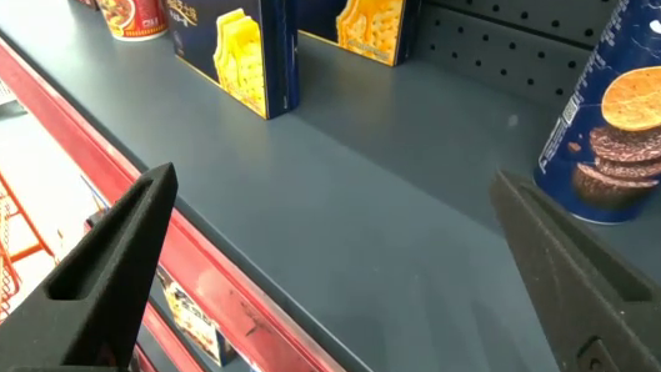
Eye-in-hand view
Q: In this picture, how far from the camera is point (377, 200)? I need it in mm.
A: 291
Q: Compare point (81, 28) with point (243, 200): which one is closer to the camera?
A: point (243, 200)
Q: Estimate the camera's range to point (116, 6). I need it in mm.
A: 430
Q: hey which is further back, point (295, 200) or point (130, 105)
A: point (130, 105)
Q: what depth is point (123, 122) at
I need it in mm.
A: 349
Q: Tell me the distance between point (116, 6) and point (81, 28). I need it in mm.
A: 88
